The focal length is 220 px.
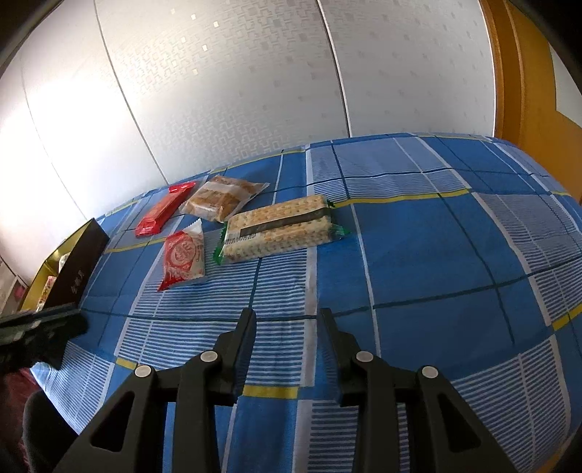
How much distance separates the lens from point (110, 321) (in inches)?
6.79

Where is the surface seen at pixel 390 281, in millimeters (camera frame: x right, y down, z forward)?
(65, 18, 130)

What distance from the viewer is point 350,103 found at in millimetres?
305

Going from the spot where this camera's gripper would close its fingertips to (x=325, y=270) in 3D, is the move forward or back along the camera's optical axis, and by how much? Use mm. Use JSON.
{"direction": "forward", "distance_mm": 22}

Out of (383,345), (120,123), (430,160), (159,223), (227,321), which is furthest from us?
(120,123)

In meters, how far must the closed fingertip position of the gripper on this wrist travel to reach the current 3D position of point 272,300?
0.021

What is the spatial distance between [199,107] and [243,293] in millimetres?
352

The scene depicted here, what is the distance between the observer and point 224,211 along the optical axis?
222 millimetres

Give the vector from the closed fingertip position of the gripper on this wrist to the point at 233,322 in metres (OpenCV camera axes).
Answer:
(-0.037, 0.009, 0.013)

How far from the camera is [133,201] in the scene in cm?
39.7

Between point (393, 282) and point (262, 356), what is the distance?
0.092 meters

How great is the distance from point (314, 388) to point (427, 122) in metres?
0.452

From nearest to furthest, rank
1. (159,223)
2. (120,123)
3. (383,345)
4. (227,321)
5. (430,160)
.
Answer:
(383,345) → (227,321) → (430,160) → (159,223) → (120,123)

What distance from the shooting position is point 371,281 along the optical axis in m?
0.134

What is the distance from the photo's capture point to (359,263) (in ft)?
0.482

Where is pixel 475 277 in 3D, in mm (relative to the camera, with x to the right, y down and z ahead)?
(127, 15, 110)

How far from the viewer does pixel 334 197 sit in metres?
0.206

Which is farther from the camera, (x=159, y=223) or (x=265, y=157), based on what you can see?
(x=265, y=157)

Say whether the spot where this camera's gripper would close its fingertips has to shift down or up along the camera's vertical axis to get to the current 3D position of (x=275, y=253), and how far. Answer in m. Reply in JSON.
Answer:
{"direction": "up", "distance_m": 0.037}

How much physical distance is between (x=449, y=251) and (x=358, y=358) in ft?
0.378

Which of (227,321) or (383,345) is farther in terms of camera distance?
(227,321)

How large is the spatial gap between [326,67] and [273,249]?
1.046ft

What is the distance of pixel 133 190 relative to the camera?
1.430 feet

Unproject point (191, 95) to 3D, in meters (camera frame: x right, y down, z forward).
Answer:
(-0.169, -0.280, 0.295)

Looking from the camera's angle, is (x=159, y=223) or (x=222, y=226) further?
(x=159, y=223)

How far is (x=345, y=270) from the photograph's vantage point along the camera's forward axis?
0.146 meters

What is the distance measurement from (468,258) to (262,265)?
15.7cm
